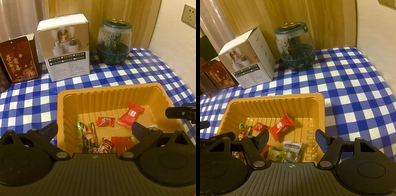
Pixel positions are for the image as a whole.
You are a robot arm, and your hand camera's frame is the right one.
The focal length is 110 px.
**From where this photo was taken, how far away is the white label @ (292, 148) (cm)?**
22.6 cm

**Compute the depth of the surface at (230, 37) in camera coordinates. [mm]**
1066 mm

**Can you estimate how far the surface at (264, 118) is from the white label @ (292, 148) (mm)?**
135 mm

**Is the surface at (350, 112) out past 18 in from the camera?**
No

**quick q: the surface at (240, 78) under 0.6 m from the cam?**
Yes

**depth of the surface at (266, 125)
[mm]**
295 mm

